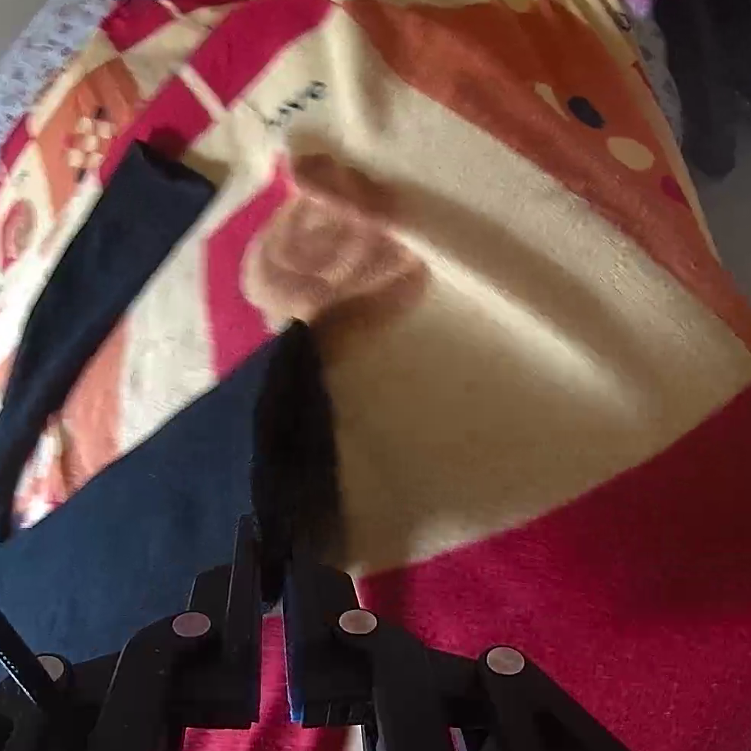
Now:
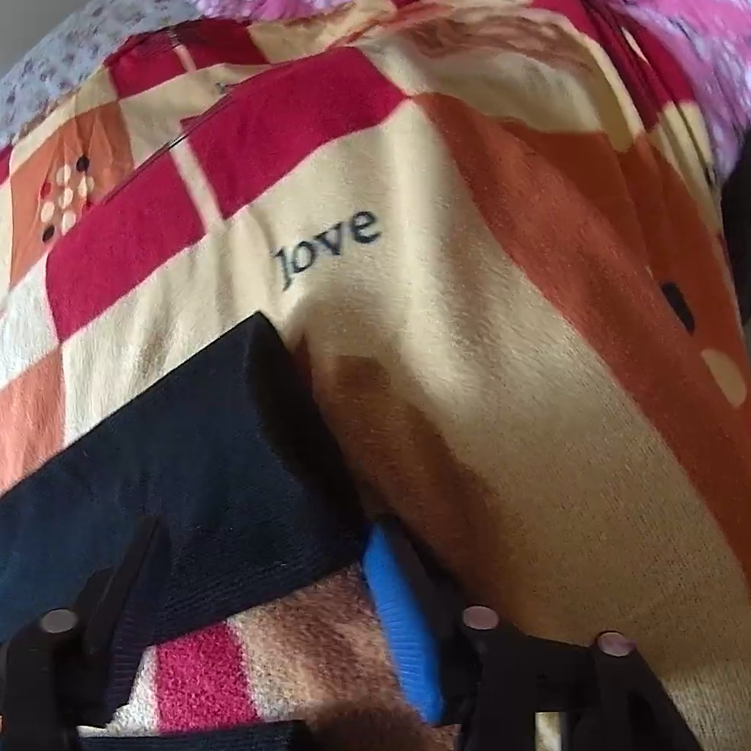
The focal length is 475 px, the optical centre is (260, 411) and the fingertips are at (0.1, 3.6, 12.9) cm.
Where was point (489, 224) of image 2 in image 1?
[395, 70]
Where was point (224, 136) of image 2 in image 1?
[217, 57]
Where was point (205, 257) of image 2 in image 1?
[217, 138]
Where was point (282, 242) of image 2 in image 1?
[269, 114]
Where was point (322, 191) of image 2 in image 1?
[289, 76]
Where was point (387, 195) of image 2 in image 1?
[328, 69]
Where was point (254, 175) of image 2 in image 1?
[242, 77]
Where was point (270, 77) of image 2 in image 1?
[244, 10]
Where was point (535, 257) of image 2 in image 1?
[425, 81]
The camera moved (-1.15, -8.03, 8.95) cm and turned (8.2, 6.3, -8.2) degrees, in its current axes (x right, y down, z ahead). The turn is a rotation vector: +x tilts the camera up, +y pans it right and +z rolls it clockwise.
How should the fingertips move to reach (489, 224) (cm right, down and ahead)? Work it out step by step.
Match in image 1: (395, 70)
Lens distortion: too large to triangulate
Depth ≈ 15.8 cm
Right of the camera ≈ 8.8 cm
Down from the camera ≈ -7.2 cm
Offset = (right, down, depth) − fingertips = (8.8, -7.2, 15.8) − (0.1, 3.6, 12.9) = (8.7, -10.8, 2.9) cm
If I closed now, would that point be between the fingertips? no
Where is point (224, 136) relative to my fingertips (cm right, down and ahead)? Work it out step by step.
Match in image 1: (217, 57)
Lens distortion: too large to triangulate
Depth ≈ 24.5 cm
Right of the camera ≈ -2.1 cm
Down from the camera ≈ -16.2 cm
Offset = (right, down, depth) − fingertips = (-2.1, -16.2, 24.5) − (0.1, 3.6, 12.9) = (-2.2, -19.8, 11.6) cm
If I closed now, would that point be between the fingertips? no
